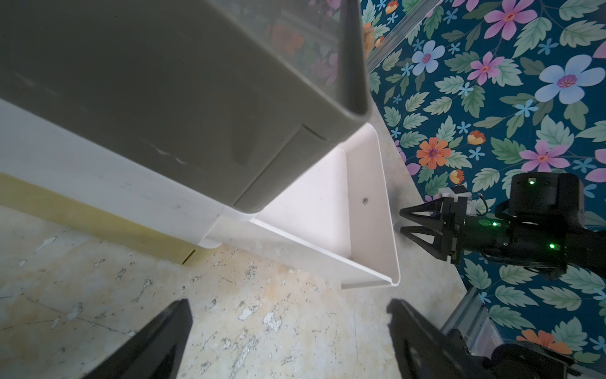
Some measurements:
Input: closer one? the point at (208,267) / the point at (487,100)
Output: That would be the point at (208,267).
Input: When you look at this picture and think about how far things are from the camera, which would you say is nearer, the point at (424,133) or the point at (454,234)?
Output: The closer one is the point at (454,234).
Input: At what distance from the camera does the point at (343,109) appear?
Output: Close to 57 millimetres.
Input: Looking at this photo, is the point at (57,356) farther from the camera than the point at (480,133)?
Output: no
